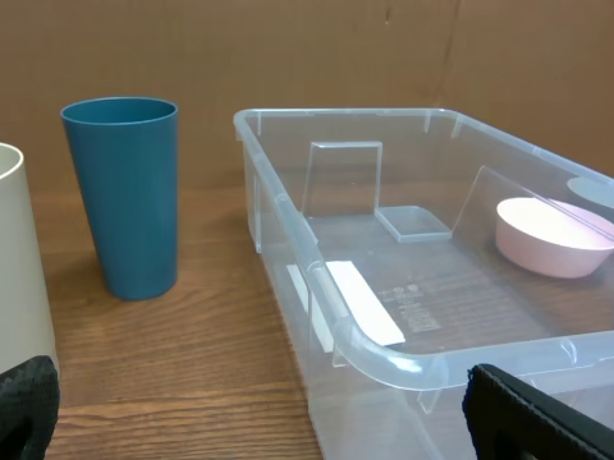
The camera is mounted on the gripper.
Question: Can I get the width of the small round pink bowl near column 549, row 243 (cm)? No need to be exact.
Answer: Edge to edge, the small round pink bowl near column 549, row 243 spans 7 cm.

Question: Length of the small round pink bowl near column 549, row 243 (cm)? No need to be exact.
Answer: End to end, the small round pink bowl near column 549, row 243 spans about 11 cm.

Question: I'd like to know the distance between the small round pink bowl near column 549, row 243 and the container near column 381, row 184. In cm, please. No need to be exact.
Answer: The 3D distance between the small round pink bowl near column 549, row 243 and the container near column 381, row 184 comes to 20 cm.

Question: Which is closer to where the photo was taken from, the small round pink bowl near column 549, row 243 or the container near column 381, row 184?
Answer: Of the small round pink bowl near column 549, row 243 and the container near column 381, row 184, the camera is closer to the small round pink bowl.

